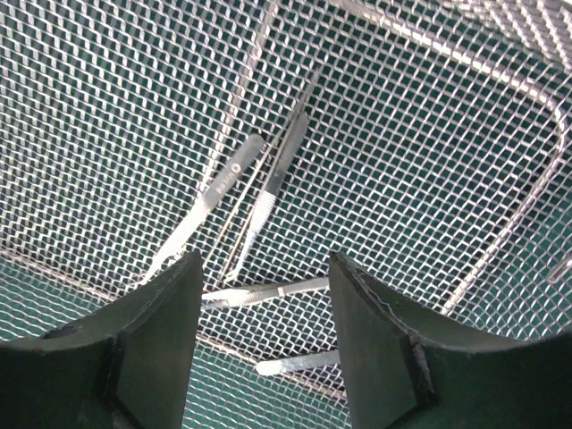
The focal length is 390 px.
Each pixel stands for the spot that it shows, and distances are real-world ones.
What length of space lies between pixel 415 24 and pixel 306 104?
0.195ft

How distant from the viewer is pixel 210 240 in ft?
0.74

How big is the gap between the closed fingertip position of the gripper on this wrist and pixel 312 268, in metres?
0.08

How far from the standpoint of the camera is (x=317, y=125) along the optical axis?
196 millimetres

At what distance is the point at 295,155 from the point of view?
0.663 ft

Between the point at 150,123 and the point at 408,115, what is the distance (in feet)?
0.43

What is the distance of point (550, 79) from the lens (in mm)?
180

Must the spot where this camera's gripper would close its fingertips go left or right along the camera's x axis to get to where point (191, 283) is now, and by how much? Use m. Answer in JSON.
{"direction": "left", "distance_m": 0.023}

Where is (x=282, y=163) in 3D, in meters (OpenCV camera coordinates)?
(-0.002, -0.027, 0.201)

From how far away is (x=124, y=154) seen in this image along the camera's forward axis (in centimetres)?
21.1

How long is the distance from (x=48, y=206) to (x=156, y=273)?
76mm

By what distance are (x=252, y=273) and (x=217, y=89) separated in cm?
10.6

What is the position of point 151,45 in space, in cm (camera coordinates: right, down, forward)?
(-6.7, -8.4, 18.8)

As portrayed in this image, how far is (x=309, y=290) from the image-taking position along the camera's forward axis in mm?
227

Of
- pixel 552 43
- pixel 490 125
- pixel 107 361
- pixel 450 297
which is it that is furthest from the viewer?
pixel 450 297

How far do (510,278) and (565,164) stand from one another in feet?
0.21

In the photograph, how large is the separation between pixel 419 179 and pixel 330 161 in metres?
0.05

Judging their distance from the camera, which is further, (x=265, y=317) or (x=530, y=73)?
(x=265, y=317)

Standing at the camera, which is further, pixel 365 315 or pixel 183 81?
pixel 183 81

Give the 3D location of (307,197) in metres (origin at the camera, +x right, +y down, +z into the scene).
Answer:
(0.012, -0.009, 0.212)

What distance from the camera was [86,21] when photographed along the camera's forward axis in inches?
7.35

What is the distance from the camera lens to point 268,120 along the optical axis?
0.20 metres

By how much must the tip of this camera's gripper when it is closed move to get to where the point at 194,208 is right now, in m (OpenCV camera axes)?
(-0.042, -0.021, 0.063)

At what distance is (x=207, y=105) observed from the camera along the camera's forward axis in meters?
0.20

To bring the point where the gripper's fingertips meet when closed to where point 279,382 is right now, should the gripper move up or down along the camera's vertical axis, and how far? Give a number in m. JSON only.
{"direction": "down", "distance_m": 0.096}

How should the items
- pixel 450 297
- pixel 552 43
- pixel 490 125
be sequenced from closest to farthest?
pixel 552 43
pixel 490 125
pixel 450 297

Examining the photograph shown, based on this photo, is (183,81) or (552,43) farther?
(183,81)
